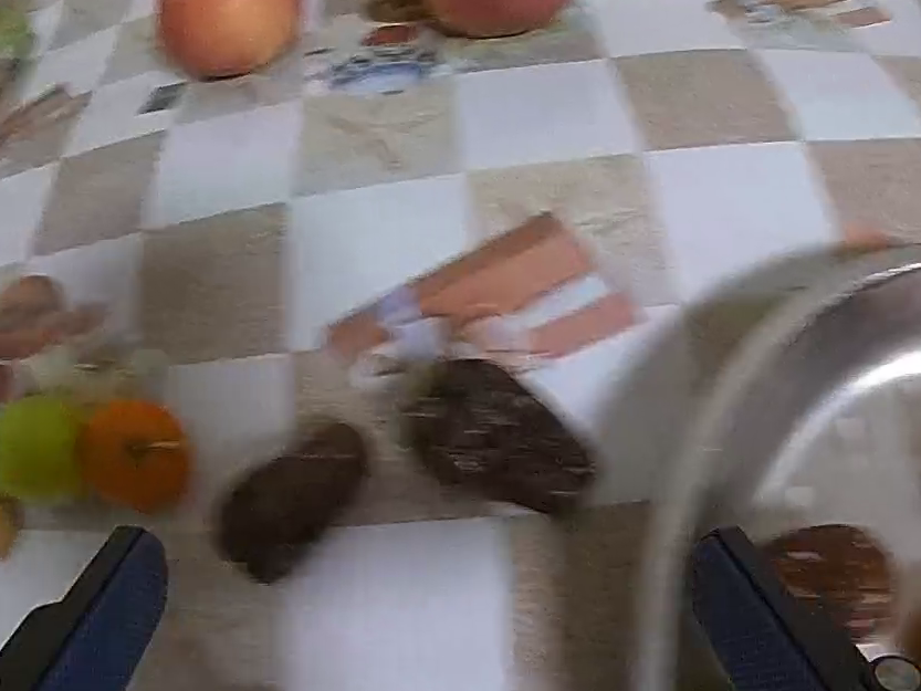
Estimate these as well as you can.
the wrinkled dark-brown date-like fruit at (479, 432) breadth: 3.1 cm
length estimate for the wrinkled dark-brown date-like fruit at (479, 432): 5.2 cm
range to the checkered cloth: 17.9 cm
